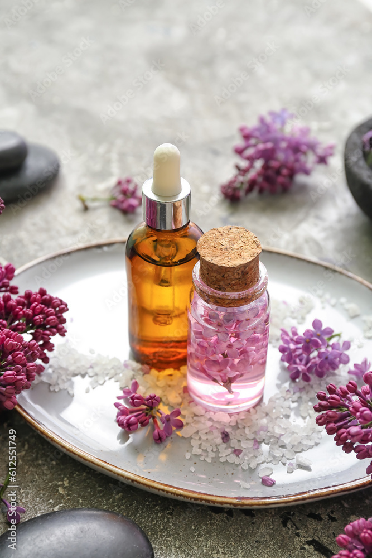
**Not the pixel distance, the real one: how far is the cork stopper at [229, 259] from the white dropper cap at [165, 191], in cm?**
3.9 centimeters

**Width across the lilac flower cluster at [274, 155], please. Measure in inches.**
1.7 inches

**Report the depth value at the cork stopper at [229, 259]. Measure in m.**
0.341 meters

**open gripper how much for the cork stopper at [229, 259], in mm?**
27 millimeters

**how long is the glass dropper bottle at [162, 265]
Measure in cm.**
9.8 centimeters

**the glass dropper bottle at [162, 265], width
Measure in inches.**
1.1 inches

